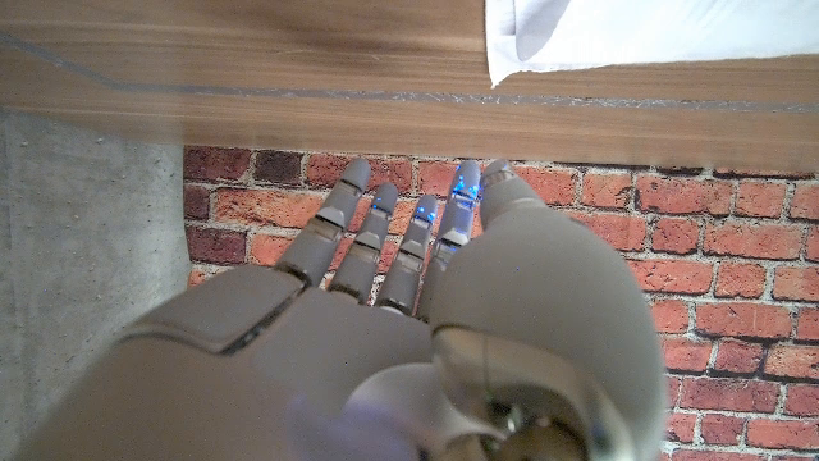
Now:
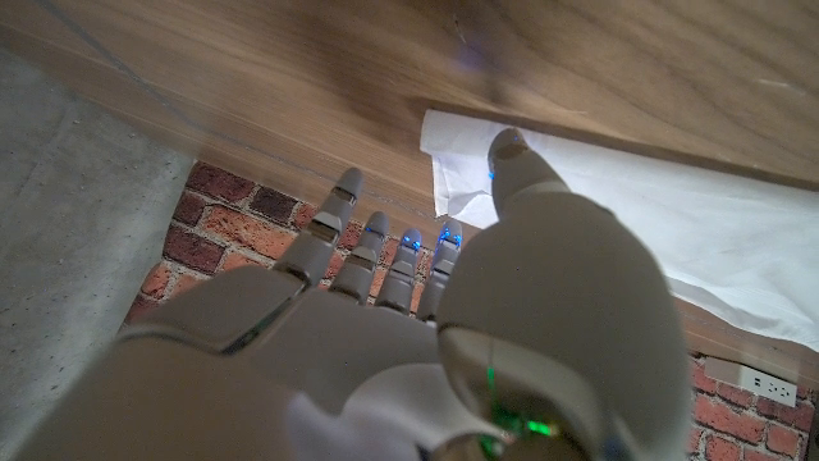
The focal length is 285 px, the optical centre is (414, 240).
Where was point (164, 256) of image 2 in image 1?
[192, 261]
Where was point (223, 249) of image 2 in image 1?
[244, 234]
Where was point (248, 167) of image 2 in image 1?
[226, 127]
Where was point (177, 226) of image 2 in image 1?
[190, 225]
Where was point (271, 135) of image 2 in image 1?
[196, 40]
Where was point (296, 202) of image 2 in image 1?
[302, 156]
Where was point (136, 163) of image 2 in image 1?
[121, 171]
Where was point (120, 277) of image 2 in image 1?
[166, 292]
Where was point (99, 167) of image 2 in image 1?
[82, 188]
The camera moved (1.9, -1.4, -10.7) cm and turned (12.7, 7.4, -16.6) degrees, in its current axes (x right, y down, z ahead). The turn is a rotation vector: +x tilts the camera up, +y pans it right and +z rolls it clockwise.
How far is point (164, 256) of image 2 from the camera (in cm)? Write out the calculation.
In image 1: (192, 261)
Lens distortion: small
Corrected for the turn = (192, 261) rotated by (-12.7, -7.4, 16.6) degrees = (116, 252)
Shift in x = 116 - 164 = -48 px
Pixels from centre = 116 - 414 = -298 px
Depth = (focal length × move right - pixels from centre × move ahead) / shift = (285 × 1.9 - (-298) × (-10.7)) / (-48) = (541.5 - 3188.6) / (-48) = -2647.1 / (-48) = 55.1 cm
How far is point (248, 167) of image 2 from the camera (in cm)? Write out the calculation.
In image 1: (226, 127)
Lens distortion: small, but non-square pixels can throw off triangulation
Depth ≈ 48.5 cm
